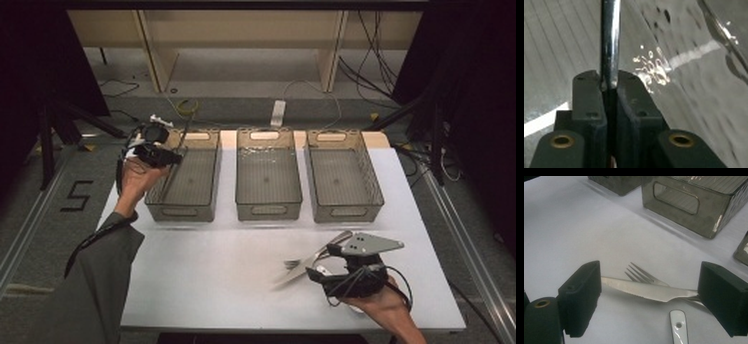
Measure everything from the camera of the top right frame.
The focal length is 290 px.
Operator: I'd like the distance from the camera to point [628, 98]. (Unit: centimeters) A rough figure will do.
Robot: 9 cm.
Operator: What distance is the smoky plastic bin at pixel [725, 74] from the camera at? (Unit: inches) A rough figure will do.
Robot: 9 in.
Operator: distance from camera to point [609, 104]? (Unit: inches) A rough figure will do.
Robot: 4 in.
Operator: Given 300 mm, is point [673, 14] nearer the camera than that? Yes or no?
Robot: Yes.
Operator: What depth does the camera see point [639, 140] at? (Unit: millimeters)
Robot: 77 mm.
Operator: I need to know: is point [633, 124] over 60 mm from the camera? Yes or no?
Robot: Yes.
